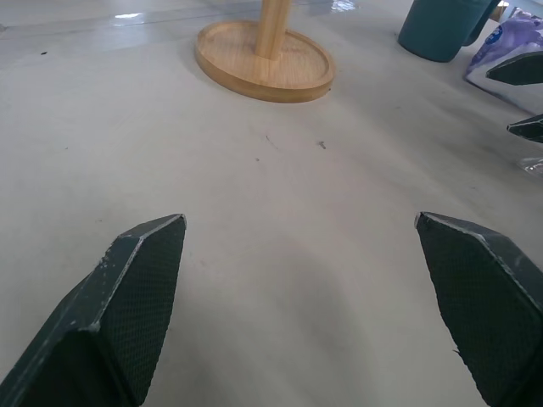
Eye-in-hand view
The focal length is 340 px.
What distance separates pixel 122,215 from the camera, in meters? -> Around 0.151 m.
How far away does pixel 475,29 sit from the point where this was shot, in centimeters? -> I'd say 38.7 cm.
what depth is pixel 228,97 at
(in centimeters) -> About 24.6 cm.
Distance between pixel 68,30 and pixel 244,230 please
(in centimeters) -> About 23.4 cm.
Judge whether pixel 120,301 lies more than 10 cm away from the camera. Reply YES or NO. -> NO
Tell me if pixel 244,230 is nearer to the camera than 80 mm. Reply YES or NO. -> NO
